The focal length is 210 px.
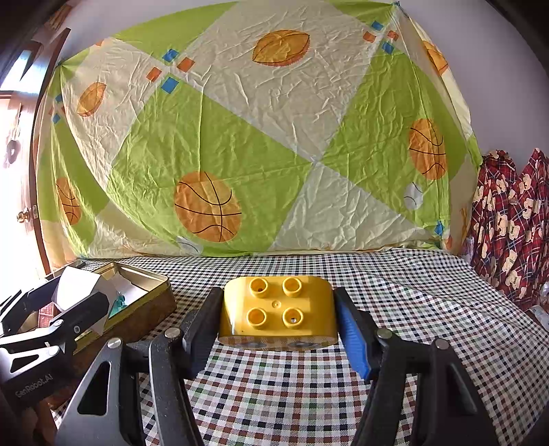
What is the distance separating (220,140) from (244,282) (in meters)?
0.381

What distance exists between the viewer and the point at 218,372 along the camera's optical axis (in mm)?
181

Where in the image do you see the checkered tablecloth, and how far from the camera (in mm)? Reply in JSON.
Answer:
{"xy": [309, 395], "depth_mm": 152}

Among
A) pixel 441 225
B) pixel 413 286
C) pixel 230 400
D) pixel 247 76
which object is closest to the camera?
pixel 230 400

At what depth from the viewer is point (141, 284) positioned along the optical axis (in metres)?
0.327

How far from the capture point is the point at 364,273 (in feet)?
1.205

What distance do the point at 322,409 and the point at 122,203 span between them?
1.897 ft

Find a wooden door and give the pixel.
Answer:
(21, 172)

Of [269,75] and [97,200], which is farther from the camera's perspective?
[97,200]

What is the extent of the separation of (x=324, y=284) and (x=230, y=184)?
0.364 m

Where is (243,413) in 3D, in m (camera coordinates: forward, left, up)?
(0.133, 0.029, -0.153)

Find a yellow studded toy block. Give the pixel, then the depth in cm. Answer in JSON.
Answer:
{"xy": [278, 310], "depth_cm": 9.0}

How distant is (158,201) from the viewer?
0.425 meters

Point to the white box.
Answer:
[76, 285]

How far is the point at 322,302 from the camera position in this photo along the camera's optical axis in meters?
0.095

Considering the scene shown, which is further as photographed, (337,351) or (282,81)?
(282,81)

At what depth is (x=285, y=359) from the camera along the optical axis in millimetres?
199

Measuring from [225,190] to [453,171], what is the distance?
0.599 m

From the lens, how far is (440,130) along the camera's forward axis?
372 mm

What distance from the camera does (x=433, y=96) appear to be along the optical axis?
35.2cm

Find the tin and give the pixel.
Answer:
(151, 285)

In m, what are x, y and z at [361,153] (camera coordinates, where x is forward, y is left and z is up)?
(0.403, -0.181, 0.178)
